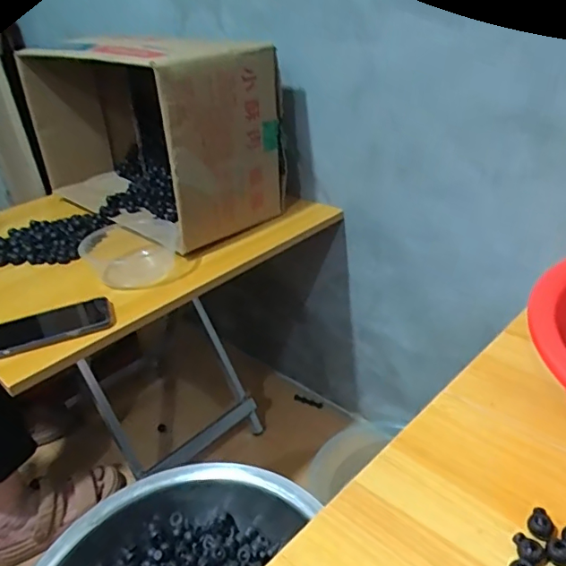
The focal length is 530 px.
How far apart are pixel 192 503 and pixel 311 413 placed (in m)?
0.618

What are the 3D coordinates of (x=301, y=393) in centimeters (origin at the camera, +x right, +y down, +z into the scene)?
(4.4, 26.5, 126.9)

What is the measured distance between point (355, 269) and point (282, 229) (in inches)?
7.19

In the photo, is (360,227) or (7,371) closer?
(7,371)

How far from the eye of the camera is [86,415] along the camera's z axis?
1.266 metres

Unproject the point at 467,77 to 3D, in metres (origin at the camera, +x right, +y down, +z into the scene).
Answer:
(0.236, -0.262, 0.677)

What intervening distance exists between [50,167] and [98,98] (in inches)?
6.90

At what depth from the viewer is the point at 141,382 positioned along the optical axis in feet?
4.399

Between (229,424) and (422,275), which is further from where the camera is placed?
(229,424)

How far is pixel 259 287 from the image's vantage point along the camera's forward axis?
127.2 centimetres

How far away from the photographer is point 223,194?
31.93 inches

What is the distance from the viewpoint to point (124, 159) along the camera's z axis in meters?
1.145

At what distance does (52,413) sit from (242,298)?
495mm

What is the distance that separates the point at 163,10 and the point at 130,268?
1.829 feet

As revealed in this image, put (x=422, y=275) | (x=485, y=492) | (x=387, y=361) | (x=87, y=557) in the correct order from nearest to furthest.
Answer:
(x=485, y=492) → (x=87, y=557) → (x=422, y=275) → (x=387, y=361)

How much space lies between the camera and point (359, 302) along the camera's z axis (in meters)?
1.017

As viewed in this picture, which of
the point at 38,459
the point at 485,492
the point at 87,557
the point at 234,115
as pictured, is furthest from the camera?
the point at 38,459

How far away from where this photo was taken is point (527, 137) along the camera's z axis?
668 mm

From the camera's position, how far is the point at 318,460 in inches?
40.51

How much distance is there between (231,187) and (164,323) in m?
0.543

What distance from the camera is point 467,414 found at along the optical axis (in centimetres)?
51.3

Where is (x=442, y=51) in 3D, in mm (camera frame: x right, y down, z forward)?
(205, -298, 681)

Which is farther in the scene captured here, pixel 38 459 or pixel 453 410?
pixel 38 459
